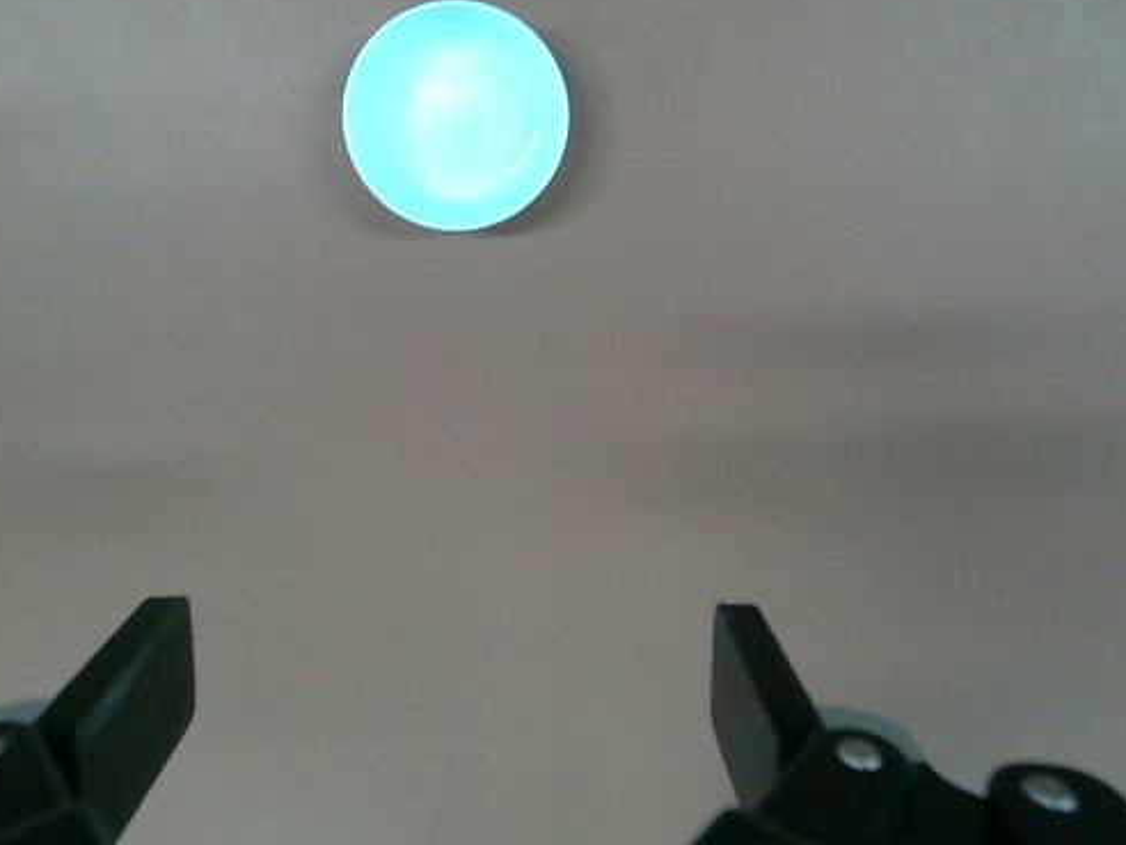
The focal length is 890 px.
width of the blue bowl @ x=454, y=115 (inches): 5
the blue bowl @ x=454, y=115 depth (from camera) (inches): 20
